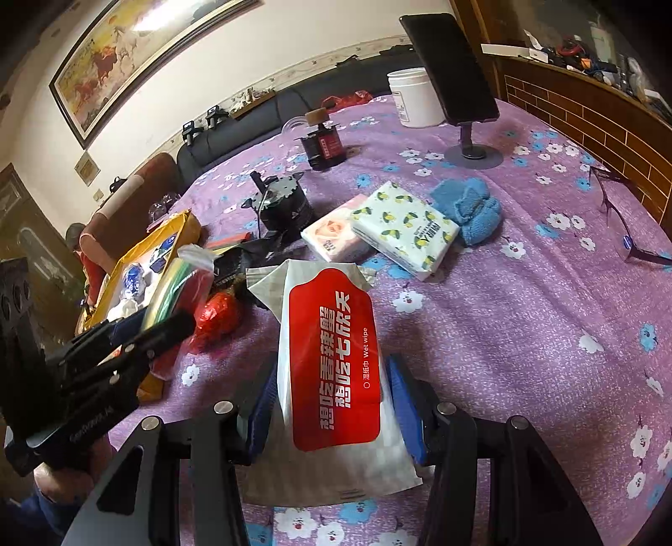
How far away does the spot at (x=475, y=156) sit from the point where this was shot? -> 260 mm
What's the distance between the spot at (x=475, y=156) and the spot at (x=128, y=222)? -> 1642 mm
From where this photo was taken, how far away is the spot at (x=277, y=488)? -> 71 mm
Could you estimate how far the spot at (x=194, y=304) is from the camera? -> 150 mm
